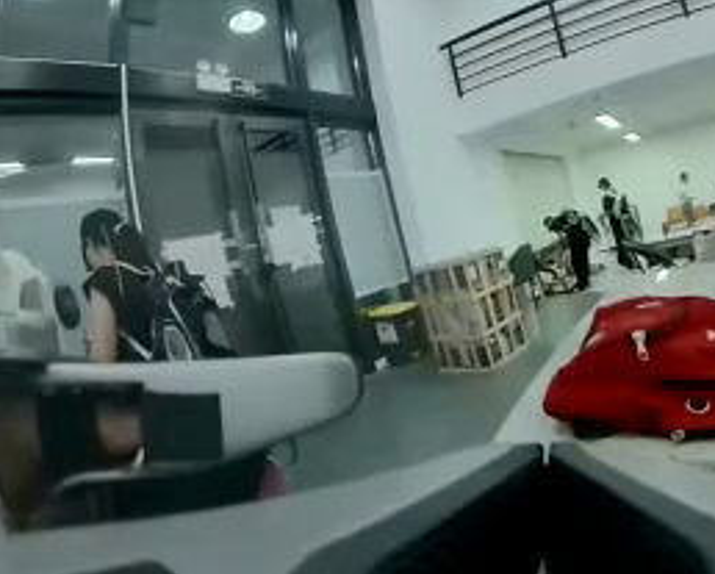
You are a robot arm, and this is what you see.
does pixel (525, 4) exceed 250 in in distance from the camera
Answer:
no
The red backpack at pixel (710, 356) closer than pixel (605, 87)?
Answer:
yes
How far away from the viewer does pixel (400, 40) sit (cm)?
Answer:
457.4
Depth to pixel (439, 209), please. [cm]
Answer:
474.6
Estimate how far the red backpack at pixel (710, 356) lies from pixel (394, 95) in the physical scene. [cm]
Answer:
458.4
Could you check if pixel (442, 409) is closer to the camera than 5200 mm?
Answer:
yes
